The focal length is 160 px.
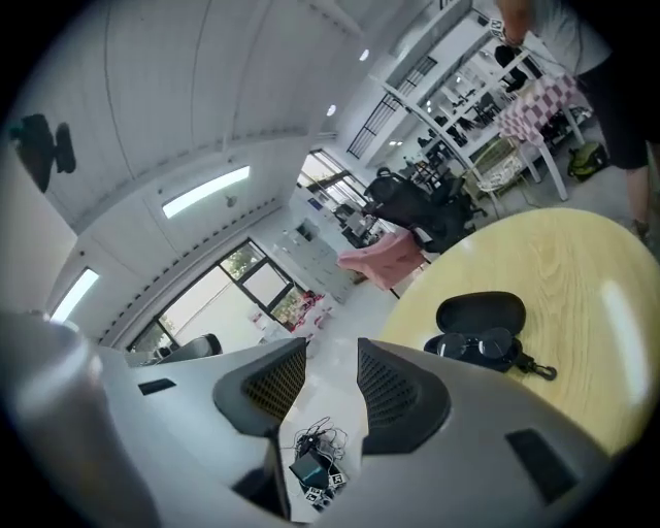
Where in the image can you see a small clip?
(538, 368)

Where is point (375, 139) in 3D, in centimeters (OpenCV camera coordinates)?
(208.2, -566.0, 584.2)

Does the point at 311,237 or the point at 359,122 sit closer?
the point at 311,237

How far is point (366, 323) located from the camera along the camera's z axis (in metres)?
1.941

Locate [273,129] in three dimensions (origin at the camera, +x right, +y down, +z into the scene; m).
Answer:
(-0.854, -2.054, 1.864)

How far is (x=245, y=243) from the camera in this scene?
10.818ft

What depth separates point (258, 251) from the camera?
3.377 metres

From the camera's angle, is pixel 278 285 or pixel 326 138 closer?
pixel 278 285

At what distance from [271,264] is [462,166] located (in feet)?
12.800

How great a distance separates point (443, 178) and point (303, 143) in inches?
97.78

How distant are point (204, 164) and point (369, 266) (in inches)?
89.04

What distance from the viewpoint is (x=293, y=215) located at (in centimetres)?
384.2

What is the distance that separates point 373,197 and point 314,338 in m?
2.357

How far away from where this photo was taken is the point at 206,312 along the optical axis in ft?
8.266

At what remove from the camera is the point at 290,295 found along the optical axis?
335.7 cm

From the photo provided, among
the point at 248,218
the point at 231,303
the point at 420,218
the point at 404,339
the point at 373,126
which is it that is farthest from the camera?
the point at 373,126

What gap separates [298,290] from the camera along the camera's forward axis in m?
3.483

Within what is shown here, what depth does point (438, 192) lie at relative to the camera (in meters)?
1.450

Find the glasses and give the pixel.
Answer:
[484, 345]
